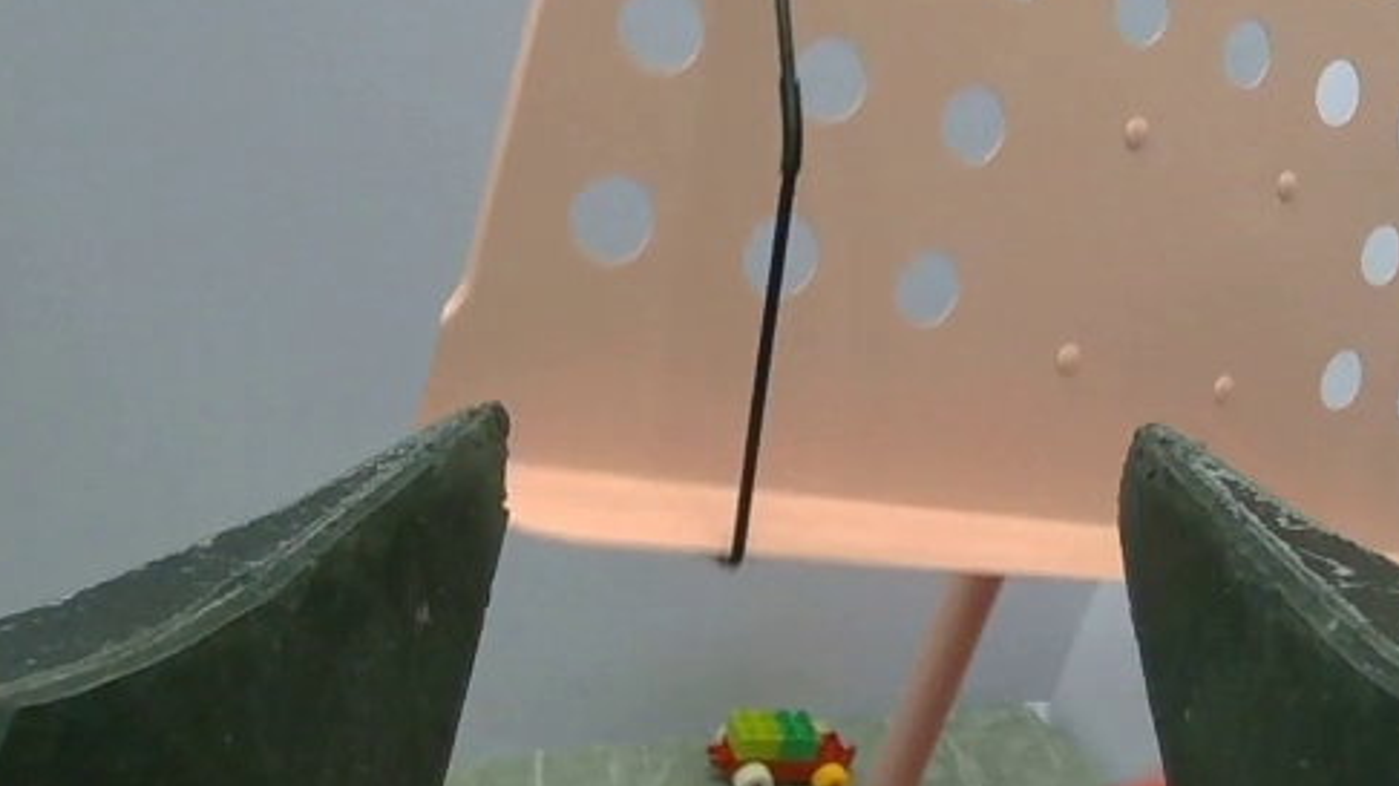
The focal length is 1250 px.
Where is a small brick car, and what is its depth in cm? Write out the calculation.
Position in the image: (778, 747)
Endpoints: (709, 753), (853, 759)
Size in pixels = sqrt((853 - 709)**2 + (759 - 753)**2) = 144 px
Actual size ~ 11.2 cm
Depth = focal length * actual size / size in pixels = 1250 * 11.2 / 144 = 97.2 cm
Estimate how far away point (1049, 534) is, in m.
0.345
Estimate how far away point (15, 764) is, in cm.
6.3
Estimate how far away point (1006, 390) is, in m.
0.338
